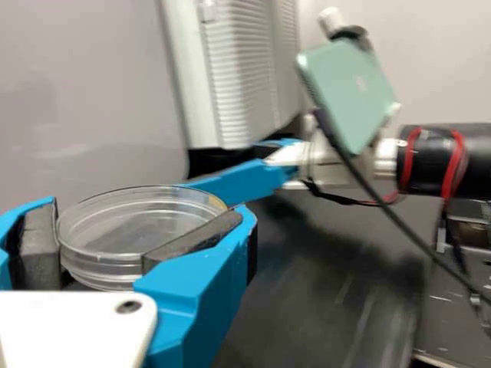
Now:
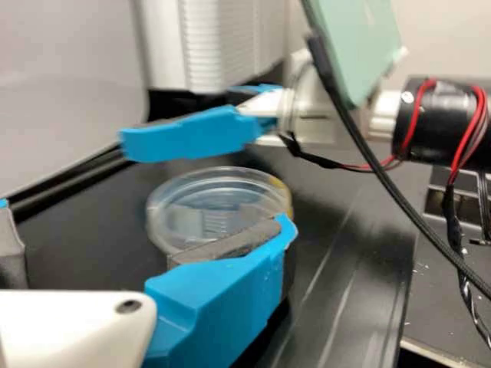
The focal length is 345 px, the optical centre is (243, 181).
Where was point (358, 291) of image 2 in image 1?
[377, 306]
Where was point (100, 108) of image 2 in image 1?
[151, 168]
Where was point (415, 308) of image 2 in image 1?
[446, 335]
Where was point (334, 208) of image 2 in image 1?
[354, 240]
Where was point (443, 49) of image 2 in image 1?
[449, 91]
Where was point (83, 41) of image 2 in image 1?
[137, 117]
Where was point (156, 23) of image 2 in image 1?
[192, 96]
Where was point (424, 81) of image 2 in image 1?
[414, 129]
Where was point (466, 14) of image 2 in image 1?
[465, 58]
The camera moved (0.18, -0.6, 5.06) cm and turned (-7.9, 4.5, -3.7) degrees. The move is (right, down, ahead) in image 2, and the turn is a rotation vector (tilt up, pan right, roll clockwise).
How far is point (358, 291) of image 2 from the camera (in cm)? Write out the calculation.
Same point in image 1: (377, 306)
Lens distortion: small
With the camera's turn undone = (377, 306) rotated by (7.9, -4.5, 3.7) degrees = (336, 259)
Shift in y = 259 − 291 = -32 px
Pixels from centre = 259 − 181 = 78 px
Depth = (focal length × move down − pixels from centre × move ahead) ÷ shift = (345 × (-0.6) − 78 × 5.06) ÷ (-32) = (-207 − 394.68) ÷ (-32) = -601.68 ÷ (-32) = 18.8 cm
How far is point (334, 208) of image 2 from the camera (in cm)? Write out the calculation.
Same point in image 1: (354, 240)
Lens distortion: small
With the camera's turn undone = (354, 240) rotated by (7.9, -4.5, 3.7) degrees = (321, 197)
Shift in x = 321 − 334 = -13 px
Pixels from centre = 321 − 243 = 78 px
Depth = (focal length × move right − pixels from centre × move ahead) ÷ shift = (345 × 0.18 − 78 × 5.06) ÷ (-13) = (62.1 − 394.68) ÷ (-13) = -332.58 ÷ (-13) = 25.6 cm
